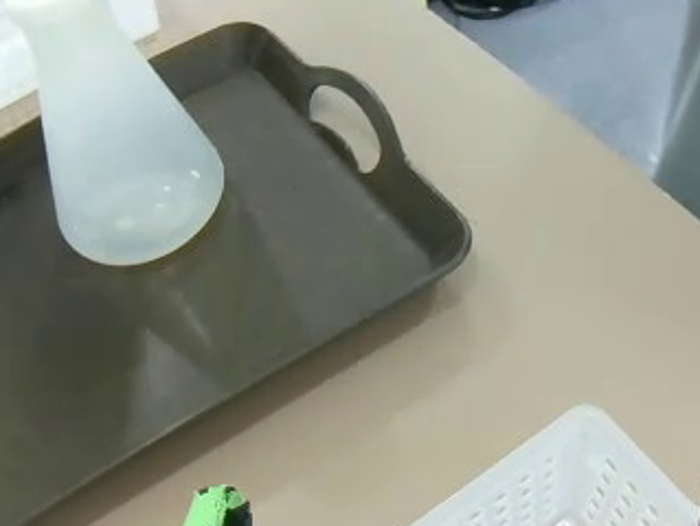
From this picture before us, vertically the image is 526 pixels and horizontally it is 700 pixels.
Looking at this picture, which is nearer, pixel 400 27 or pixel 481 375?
pixel 481 375

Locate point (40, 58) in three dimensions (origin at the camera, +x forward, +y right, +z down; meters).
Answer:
(0.365, -0.154, -0.101)

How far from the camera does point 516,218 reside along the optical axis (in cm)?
44.0

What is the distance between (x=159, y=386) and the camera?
15.83 inches

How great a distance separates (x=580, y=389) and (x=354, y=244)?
15.0 cm

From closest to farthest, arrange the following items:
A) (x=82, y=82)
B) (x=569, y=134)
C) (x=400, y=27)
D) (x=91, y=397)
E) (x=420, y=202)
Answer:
1. (x=82, y=82)
2. (x=91, y=397)
3. (x=420, y=202)
4. (x=569, y=134)
5. (x=400, y=27)

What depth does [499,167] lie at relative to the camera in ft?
1.536

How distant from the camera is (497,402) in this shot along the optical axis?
371 millimetres

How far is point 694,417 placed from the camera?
0.347 meters

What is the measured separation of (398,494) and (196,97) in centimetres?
32.8

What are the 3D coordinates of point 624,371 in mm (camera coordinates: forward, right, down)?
(370, 134, 53)

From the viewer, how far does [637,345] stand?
0.377 m

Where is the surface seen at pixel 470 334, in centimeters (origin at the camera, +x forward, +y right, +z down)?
(39.8, 6.1, 3.6)

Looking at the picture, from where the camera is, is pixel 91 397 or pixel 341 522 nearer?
pixel 341 522

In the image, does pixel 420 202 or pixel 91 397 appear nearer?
pixel 91 397

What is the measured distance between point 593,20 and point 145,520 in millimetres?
1951

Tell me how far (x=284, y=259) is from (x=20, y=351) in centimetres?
16.3

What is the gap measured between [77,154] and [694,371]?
0.334 meters

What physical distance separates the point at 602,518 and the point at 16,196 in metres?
0.425

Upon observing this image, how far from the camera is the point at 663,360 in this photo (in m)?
0.370

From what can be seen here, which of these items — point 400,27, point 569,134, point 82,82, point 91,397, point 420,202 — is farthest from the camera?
point 400,27

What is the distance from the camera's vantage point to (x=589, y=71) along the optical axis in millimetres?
1859

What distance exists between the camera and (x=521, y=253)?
16.74 inches
